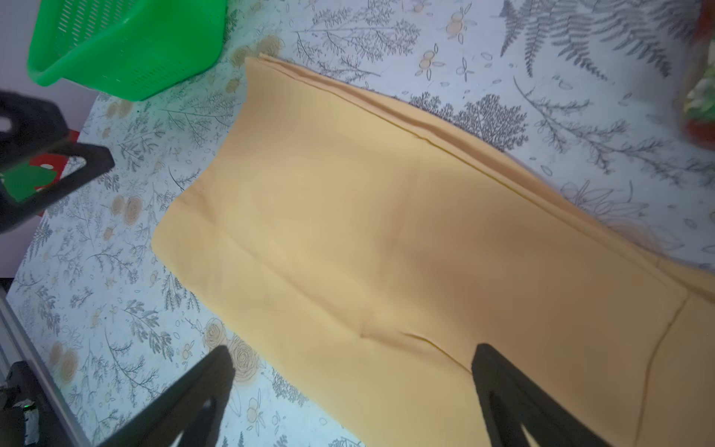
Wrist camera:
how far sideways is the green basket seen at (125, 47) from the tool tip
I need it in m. Left: 0.243 meters.
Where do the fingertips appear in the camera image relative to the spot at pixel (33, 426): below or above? Above.
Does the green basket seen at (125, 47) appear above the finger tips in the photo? Yes.
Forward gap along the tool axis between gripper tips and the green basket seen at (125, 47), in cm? 26.1 centimeters.
